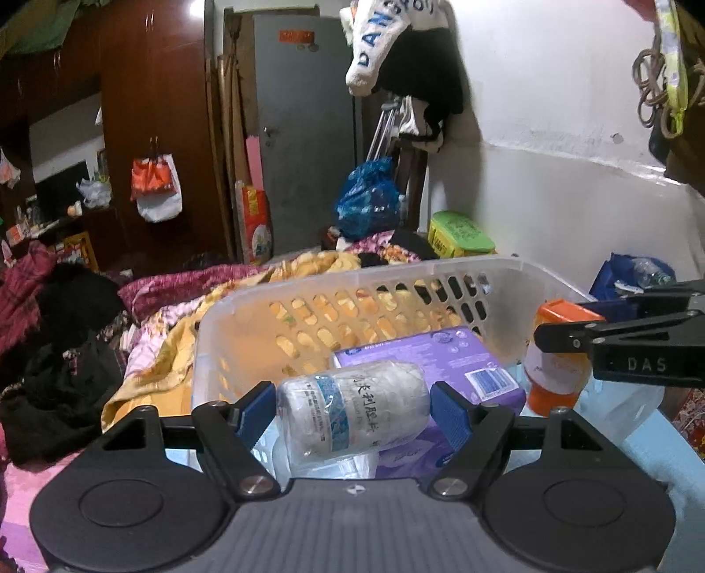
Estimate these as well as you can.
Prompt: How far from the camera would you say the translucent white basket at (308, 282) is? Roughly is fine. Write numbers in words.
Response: Twenty-four centimetres.

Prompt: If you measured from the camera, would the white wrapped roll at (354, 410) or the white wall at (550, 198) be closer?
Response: The white wrapped roll.

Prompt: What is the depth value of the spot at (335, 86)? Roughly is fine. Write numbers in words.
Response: Two hundred seven centimetres.

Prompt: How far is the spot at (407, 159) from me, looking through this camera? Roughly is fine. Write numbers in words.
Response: One hundred forty-eight centimetres.

